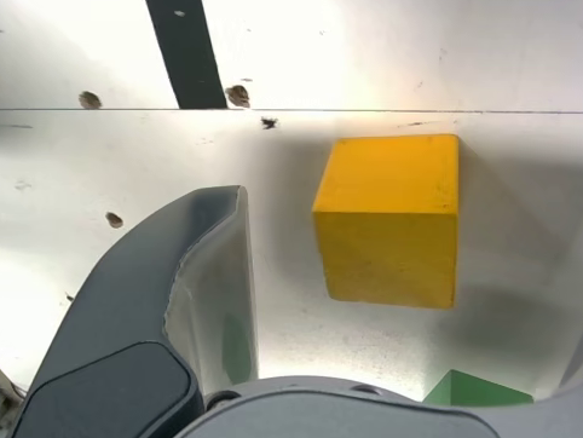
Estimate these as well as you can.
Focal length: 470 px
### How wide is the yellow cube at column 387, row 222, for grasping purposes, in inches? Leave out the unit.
1.6

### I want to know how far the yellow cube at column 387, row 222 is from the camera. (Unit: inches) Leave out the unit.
5.2

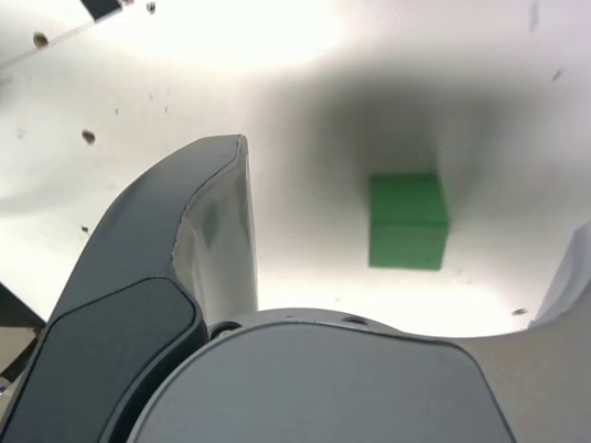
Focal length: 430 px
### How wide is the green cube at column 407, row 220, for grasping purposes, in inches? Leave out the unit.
1.6

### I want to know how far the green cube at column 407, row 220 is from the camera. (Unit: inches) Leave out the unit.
9.3

